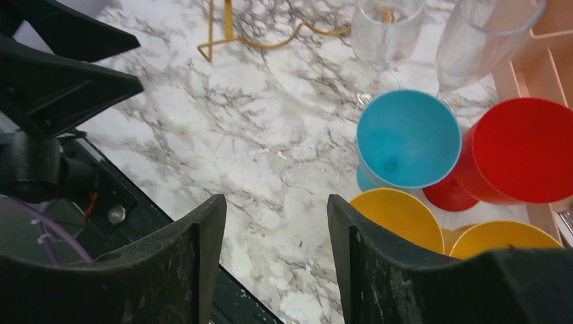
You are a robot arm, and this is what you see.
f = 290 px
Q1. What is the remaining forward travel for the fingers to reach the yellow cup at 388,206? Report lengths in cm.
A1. 5.0 cm.

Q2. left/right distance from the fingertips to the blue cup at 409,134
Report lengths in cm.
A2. 13.0 cm to the right.

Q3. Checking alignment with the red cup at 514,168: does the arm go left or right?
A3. Right.

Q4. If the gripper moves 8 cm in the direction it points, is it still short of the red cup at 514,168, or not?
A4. No.

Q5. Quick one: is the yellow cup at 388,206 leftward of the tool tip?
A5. No.

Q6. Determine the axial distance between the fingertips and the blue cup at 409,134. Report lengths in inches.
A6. 5.3 in.

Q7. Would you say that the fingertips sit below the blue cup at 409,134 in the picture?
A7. Yes.

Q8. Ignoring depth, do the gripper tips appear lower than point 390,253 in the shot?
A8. No.

